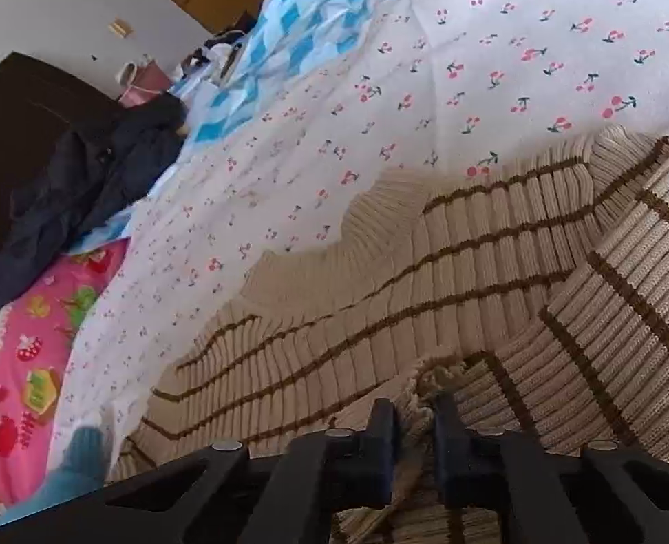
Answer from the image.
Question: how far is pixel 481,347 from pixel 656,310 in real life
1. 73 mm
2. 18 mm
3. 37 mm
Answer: 1. 73 mm

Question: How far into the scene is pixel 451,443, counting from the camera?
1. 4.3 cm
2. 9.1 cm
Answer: 2. 9.1 cm

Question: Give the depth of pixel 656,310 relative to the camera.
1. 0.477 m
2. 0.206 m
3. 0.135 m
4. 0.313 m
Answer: 3. 0.135 m

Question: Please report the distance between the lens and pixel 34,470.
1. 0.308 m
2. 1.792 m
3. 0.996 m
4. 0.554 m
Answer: 4. 0.554 m

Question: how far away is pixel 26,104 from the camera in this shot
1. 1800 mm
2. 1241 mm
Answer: 2. 1241 mm

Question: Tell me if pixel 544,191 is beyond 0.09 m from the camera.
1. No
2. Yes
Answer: 2. Yes

